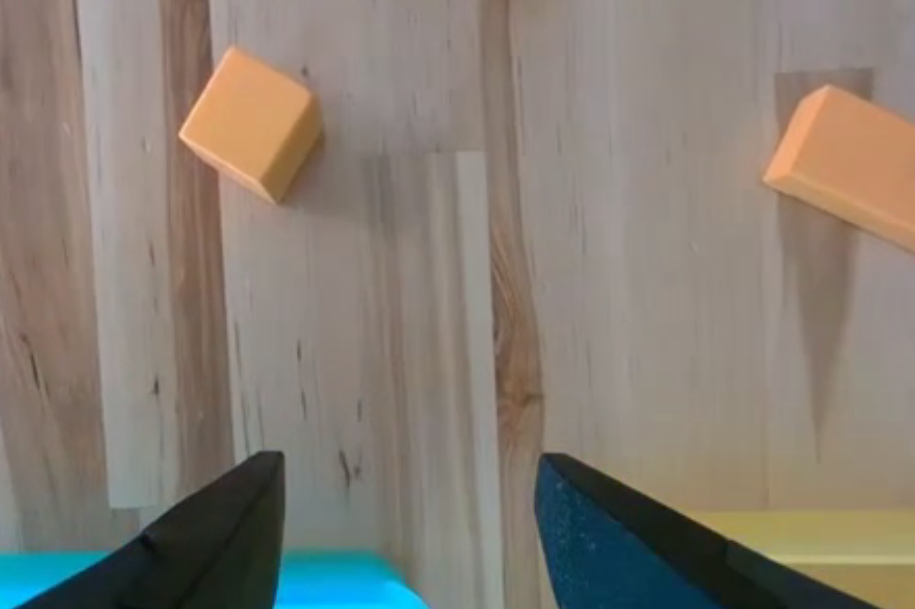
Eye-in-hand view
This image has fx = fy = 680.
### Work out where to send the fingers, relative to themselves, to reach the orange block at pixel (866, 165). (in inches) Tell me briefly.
The fingertips need to go 5.7 inches to the right, 1.8 inches up and 4.6 inches forward.

